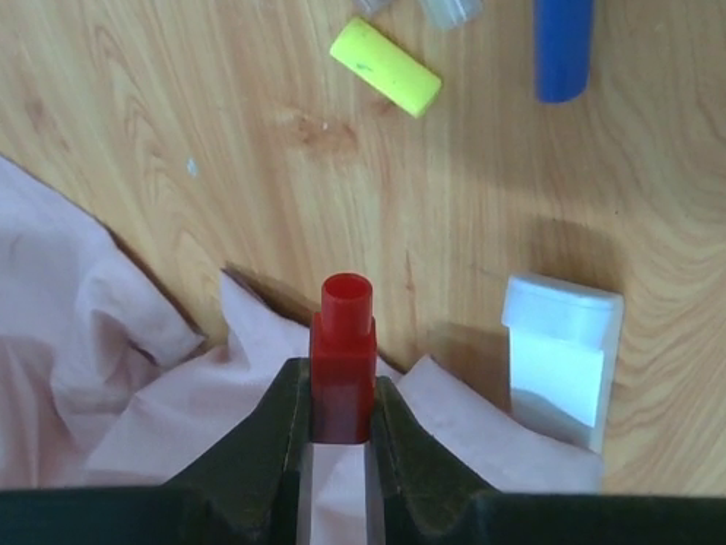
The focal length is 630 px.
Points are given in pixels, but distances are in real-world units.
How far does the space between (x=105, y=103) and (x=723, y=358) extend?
0.25 meters

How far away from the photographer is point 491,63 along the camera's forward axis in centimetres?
16.4

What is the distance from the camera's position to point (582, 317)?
6.75 inches

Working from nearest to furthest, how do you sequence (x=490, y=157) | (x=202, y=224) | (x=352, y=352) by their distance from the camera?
1. (x=352, y=352)
2. (x=490, y=157)
3. (x=202, y=224)

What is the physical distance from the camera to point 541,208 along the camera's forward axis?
18.6cm

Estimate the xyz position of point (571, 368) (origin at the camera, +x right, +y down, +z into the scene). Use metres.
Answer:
(0.063, 0.029, 0.191)

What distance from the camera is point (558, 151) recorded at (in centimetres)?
17.0

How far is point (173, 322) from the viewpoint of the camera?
1.200 feet

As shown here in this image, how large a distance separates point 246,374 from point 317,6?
177 mm

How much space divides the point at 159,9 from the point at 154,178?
0.307 ft

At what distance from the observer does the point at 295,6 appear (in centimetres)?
18.5

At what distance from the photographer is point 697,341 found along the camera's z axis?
0.19m

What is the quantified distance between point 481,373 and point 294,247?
0.09 m

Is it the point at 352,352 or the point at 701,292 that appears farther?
the point at 701,292

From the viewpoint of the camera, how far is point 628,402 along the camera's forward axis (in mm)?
220

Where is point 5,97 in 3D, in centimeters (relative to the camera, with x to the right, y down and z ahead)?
(-18.4, -9.0, 31.9)

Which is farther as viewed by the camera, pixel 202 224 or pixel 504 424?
pixel 202 224

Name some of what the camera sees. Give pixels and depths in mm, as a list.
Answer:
- yellow cap (384, 66): 171 mm
- white block (561, 360): 191 mm
- blue cap (564, 24): 140 mm
- red cap (344, 352): 109 mm
